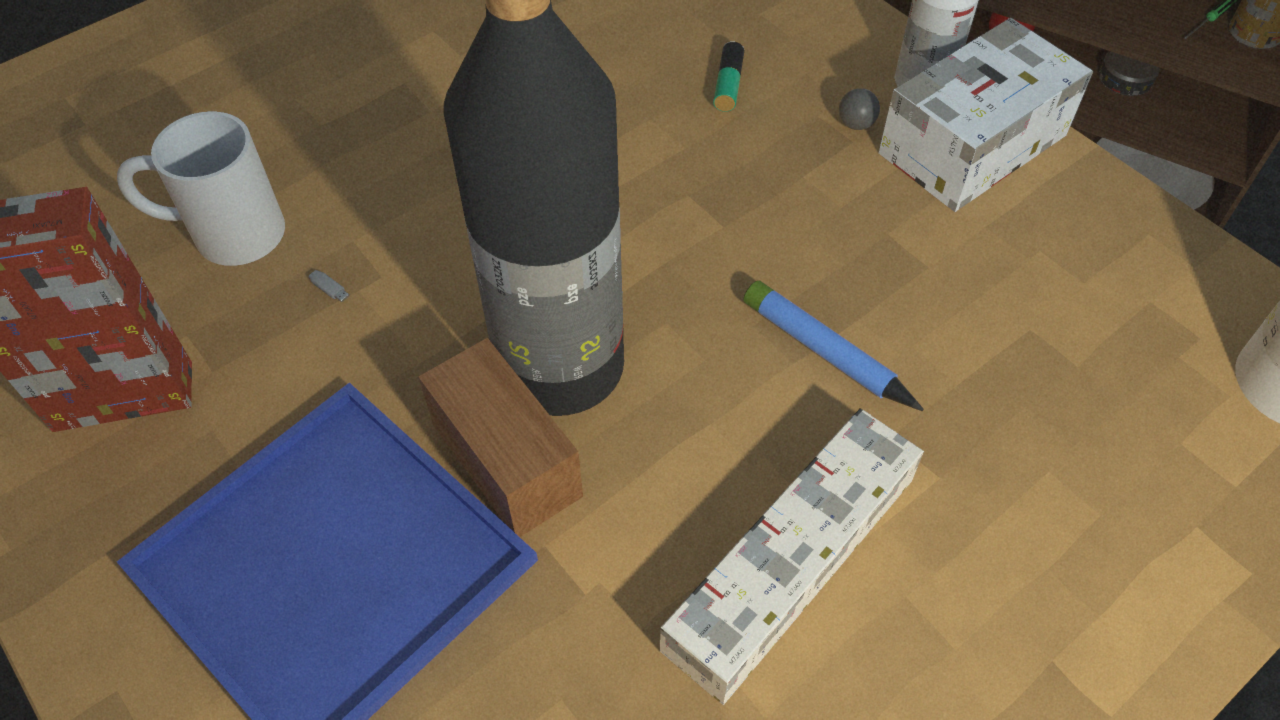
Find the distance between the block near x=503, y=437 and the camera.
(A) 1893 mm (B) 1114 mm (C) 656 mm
C
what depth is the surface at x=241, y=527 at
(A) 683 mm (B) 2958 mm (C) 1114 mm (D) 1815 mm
A
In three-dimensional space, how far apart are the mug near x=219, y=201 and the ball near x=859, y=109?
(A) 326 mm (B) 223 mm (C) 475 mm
C
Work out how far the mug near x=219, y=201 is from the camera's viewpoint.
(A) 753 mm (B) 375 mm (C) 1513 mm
A
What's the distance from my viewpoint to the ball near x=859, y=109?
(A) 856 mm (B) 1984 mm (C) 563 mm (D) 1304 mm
A
